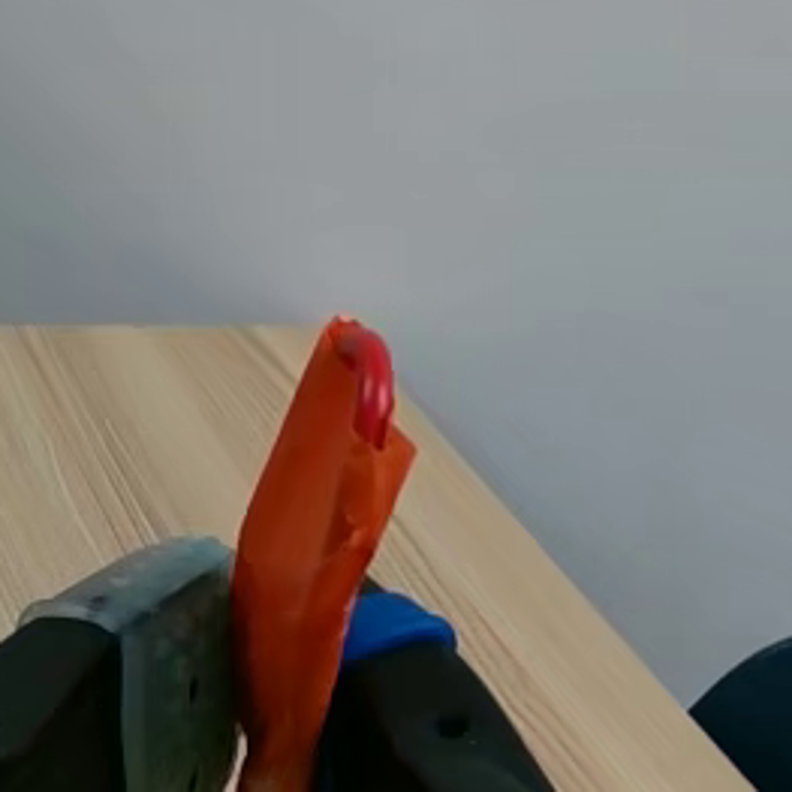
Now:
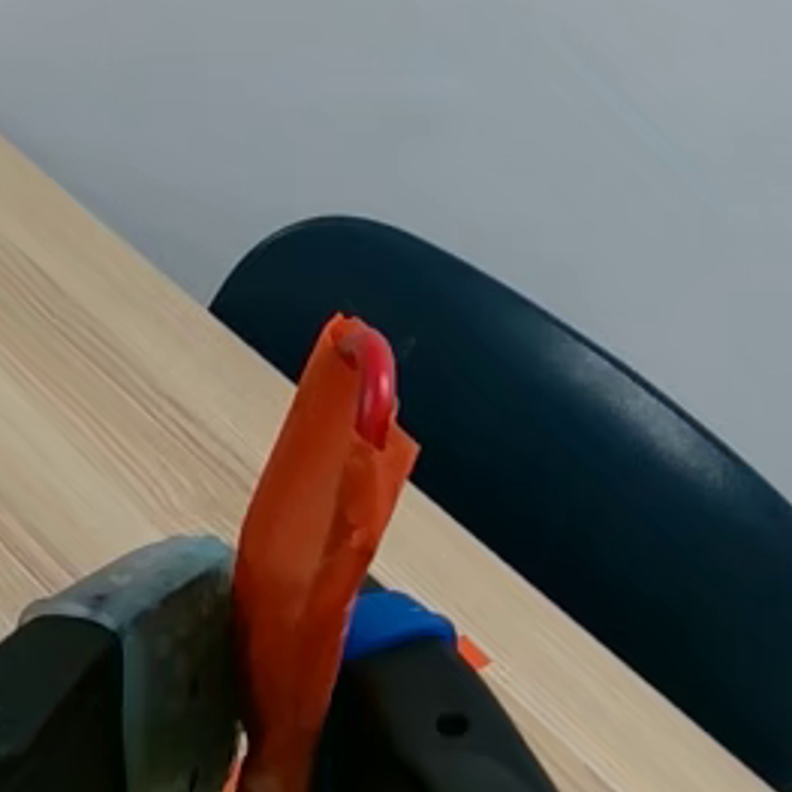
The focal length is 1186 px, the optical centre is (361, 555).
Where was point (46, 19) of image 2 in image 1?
[519, 326]
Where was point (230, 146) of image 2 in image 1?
[694, 471]
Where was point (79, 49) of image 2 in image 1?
[548, 358]
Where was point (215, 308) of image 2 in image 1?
[699, 713]
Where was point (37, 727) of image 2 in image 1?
on the gripper
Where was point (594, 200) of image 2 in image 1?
out of view
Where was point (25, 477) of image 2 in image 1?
out of view
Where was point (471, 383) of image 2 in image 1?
out of view
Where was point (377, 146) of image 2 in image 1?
out of view
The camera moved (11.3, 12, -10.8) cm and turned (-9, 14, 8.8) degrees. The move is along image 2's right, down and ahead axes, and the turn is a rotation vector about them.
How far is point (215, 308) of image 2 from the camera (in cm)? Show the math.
Same point in image 1: (699, 713)
Lens distortion: small
Without the rotation = (699, 713) rotated by (9, -14, -8.8) degrees = (405, 494)
Disparity in x = 405 - 215 = 190 px
Pixels from centre = 405 - 361 = 44 px
Depth = (focal length * move right - pixels from centre * move ahead) / disparity = (1186 * 11.3 - 44 * (-10.8)) / 190 = (13401.8 - (-475.2)) / 190 = 13877 / 190 = 73.0 cm
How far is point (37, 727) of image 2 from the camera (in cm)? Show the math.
Same point in image 1: it moves with the camera, so can't triangulate
Depth ~ 8.8 cm
